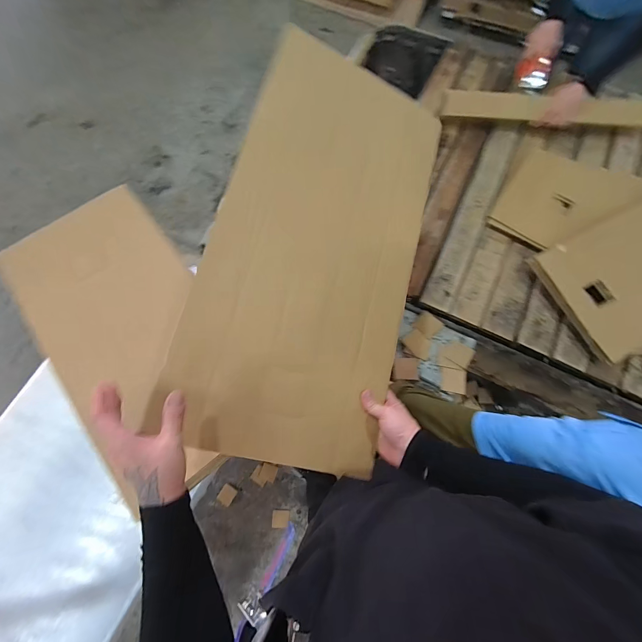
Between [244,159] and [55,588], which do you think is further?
[55,588]

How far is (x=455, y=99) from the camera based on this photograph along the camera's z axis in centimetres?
103.6

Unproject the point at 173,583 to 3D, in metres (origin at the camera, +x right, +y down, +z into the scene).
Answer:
(-0.160, 0.284, 0.312)

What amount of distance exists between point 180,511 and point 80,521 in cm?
52.4

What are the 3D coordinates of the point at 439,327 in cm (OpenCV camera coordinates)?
(36.4, 2.0, 88.3)

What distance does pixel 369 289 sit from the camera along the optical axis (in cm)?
50.5

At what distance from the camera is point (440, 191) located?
98.1 centimetres

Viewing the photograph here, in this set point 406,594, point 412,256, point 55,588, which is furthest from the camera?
point 55,588

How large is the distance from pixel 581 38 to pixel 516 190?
75.5 centimetres

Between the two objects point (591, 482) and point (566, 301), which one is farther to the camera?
point (566, 301)

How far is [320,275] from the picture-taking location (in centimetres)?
48.8

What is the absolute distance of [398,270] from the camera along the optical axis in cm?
52.2

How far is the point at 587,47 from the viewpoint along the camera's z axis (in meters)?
1.122

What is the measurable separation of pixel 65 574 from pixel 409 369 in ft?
3.028

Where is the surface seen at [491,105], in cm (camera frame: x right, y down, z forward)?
(61.5, -77.5, 103.6)

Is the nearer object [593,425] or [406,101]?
[593,425]

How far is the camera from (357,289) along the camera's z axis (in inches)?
19.72

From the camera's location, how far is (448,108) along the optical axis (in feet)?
3.476

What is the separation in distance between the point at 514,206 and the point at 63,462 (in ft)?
4.895

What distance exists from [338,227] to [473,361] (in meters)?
0.877

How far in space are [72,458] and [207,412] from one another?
53.6 cm

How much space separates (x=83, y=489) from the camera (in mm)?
653

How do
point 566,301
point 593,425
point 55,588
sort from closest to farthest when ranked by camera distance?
point 593,425 → point 55,588 → point 566,301
